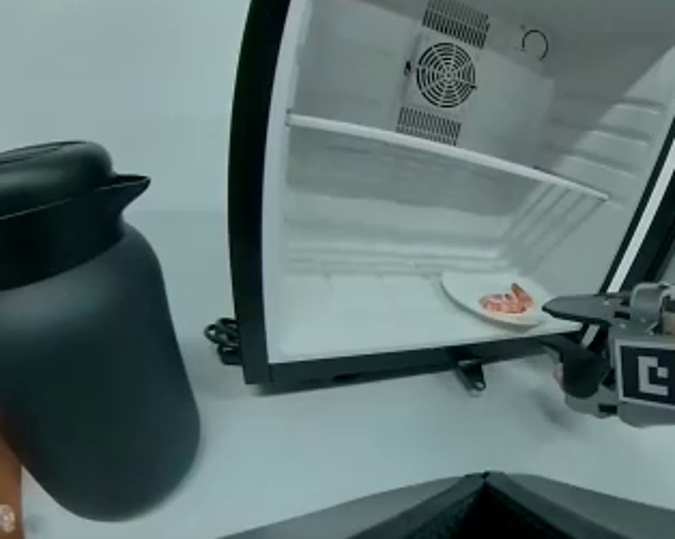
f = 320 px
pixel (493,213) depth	19 inches
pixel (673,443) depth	8 inches
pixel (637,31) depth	9 inches
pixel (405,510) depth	3 inches
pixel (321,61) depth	14 inches
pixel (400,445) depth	10 inches
